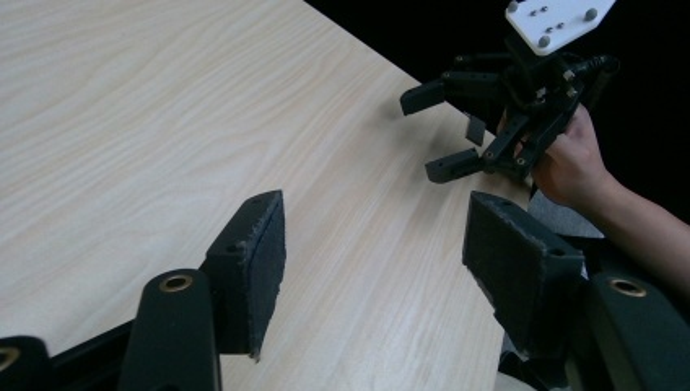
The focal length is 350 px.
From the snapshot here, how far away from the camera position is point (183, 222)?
224mm

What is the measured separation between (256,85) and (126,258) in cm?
18.4

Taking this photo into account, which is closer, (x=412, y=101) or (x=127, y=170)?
(x=127, y=170)

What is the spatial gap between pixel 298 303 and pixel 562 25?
25.6 centimetres

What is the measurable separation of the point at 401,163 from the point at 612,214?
0.662 feet

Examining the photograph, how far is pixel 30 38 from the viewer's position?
10.04 inches

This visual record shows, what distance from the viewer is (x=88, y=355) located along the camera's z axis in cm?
5.8

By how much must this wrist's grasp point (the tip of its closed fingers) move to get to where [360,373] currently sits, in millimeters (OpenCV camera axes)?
(0, 101, 100)

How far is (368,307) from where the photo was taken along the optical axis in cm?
24.0

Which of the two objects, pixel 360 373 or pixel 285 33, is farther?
pixel 285 33

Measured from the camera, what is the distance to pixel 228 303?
71 millimetres

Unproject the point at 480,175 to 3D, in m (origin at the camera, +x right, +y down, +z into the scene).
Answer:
(0.140, -0.021, 0.365)

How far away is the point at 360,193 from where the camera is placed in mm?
293

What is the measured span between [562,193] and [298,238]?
0.253 m

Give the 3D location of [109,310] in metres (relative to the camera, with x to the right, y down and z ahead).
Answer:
(-0.124, 0.060, 0.184)

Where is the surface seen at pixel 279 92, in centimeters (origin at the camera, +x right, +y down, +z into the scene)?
(-6.0, -9.5, 32.3)

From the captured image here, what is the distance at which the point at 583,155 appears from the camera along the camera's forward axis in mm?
301

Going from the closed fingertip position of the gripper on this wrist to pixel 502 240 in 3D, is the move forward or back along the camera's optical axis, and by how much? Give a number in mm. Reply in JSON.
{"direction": "back", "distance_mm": 31}

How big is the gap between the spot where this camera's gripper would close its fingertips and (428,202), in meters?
0.213

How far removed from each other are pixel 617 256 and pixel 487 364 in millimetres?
205

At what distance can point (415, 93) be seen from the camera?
325 mm

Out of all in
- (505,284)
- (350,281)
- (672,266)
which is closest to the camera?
(505,284)

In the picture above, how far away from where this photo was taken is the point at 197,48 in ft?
1.034

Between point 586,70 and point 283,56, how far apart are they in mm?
260

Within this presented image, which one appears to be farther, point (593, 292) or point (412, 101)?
point (412, 101)

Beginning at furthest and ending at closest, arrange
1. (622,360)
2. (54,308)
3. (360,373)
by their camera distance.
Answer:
(360,373) > (54,308) > (622,360)

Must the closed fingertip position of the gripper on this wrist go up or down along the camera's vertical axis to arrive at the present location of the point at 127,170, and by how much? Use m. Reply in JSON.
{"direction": "up", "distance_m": 0.024}
